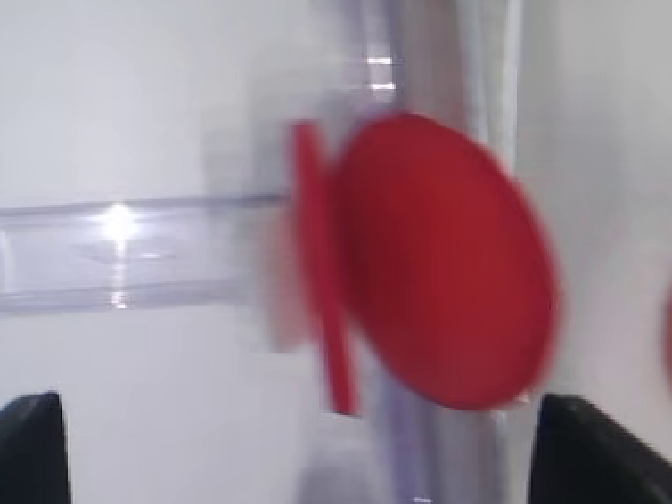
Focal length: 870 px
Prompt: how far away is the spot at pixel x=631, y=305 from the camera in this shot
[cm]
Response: 29.4 centimeters

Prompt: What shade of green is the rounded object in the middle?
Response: The rounded object in the middle is red, not green.

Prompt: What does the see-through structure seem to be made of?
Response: It seems to be made of clear plastic.

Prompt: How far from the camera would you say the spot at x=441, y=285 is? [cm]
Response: 21.3 centimeters

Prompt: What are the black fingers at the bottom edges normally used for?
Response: They are normally used for gripping and holding objects.

